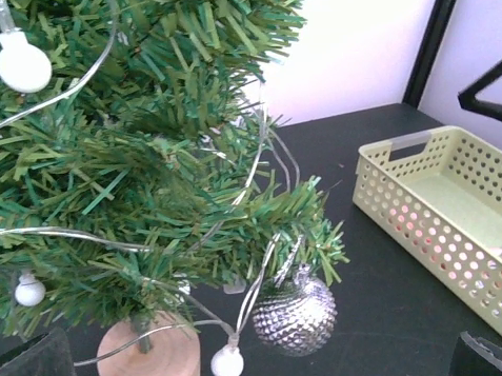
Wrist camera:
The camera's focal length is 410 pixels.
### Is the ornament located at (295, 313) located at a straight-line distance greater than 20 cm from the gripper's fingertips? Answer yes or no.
No

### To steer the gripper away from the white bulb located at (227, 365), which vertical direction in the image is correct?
Up

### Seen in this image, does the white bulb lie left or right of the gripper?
Left

